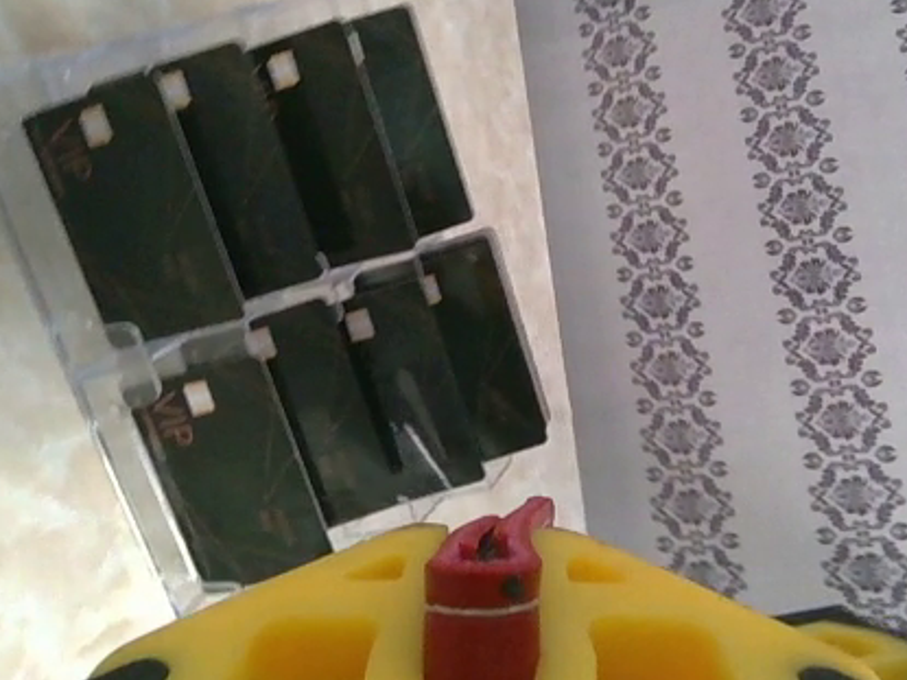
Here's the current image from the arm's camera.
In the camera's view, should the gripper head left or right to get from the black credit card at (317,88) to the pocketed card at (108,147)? Left.
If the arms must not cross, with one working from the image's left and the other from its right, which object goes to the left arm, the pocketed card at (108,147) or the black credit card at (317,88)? The pocketed card.
